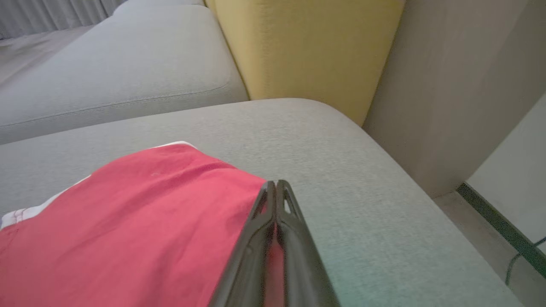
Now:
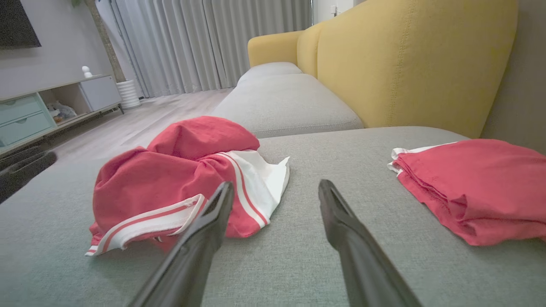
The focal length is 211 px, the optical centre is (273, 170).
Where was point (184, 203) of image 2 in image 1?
out of view
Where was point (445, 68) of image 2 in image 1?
[325, 12]
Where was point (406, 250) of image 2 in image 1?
out of view
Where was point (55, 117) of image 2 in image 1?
out of view
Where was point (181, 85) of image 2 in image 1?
[49, 19]
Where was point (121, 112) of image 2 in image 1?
out of view
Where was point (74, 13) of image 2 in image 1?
out of view
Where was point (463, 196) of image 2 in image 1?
out of view
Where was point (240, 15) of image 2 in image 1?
out of view
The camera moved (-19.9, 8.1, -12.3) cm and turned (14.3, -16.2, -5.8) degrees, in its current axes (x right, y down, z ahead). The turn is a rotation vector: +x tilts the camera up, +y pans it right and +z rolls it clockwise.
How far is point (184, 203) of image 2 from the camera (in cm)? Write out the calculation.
Match in image 1: out of view, so can't triangulate
Depth ≈ 19.4 cm
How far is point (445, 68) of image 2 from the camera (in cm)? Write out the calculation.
Match in image 1: (325, 12)
Lens distortion: too large to triangulate
Depth ≈ 49.6 cm
